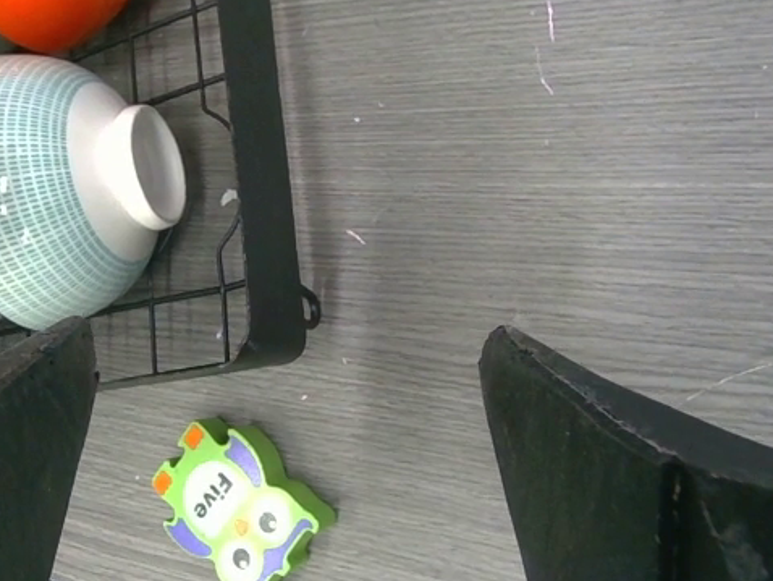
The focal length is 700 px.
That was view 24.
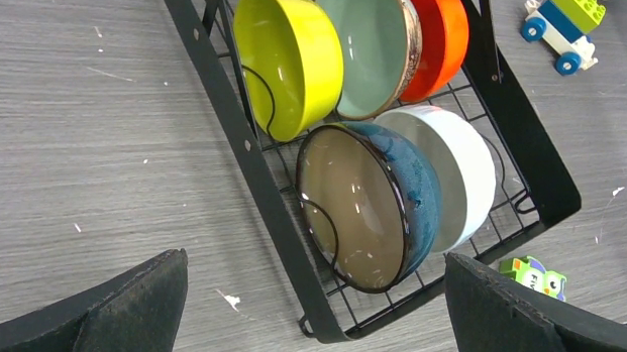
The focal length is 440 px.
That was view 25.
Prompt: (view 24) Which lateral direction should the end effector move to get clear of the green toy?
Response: Right.

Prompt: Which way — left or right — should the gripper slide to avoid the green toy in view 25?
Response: Left.

